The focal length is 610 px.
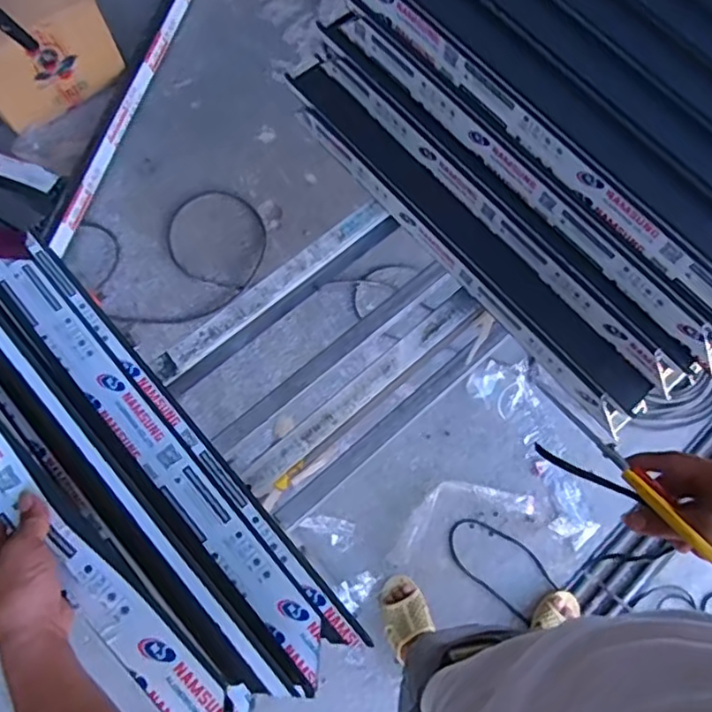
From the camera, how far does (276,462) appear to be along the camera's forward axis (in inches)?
26.61

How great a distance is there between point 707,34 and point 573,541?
1.04 m

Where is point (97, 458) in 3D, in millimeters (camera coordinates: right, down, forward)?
(-236, 94, 564)

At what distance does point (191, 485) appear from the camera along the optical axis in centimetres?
61.5

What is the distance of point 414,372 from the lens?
4.836 ft

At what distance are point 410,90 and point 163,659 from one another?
0.63 meters

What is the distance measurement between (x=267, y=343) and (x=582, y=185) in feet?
3.39

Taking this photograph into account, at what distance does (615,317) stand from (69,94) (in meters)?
1.63

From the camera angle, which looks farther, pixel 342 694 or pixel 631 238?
pixel 342 694

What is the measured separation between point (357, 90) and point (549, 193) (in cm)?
28.1

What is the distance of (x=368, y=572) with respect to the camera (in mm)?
1322

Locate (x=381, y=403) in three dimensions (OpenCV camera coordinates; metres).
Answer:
(0.060, 0.112, 1.454)

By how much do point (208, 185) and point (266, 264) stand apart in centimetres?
29.4

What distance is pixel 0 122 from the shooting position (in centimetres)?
169.0

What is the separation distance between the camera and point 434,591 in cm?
133.2

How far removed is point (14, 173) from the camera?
5.242 feet

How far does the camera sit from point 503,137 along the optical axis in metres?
0.66

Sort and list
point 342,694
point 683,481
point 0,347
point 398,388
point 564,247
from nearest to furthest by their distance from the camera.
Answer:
point 683,481 < point 0,347 < point 564,247 < point 342,694 < point 398,388

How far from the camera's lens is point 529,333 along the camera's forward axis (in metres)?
0.71

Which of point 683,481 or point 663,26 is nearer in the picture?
point 683,481

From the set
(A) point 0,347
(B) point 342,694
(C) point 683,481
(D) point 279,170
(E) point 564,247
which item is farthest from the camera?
(D) point 279,170

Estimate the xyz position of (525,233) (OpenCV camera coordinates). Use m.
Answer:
(0.190, -0.137, 0.688)

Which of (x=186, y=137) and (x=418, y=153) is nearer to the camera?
(x=418, y=153)
